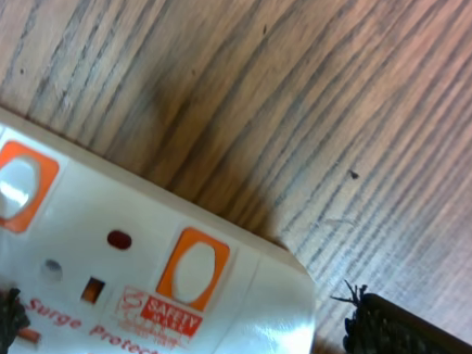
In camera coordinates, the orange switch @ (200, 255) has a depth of 4.0 inches.
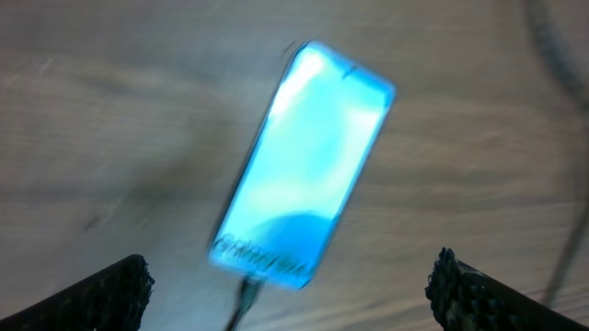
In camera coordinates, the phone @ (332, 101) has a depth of 7.9 inches.
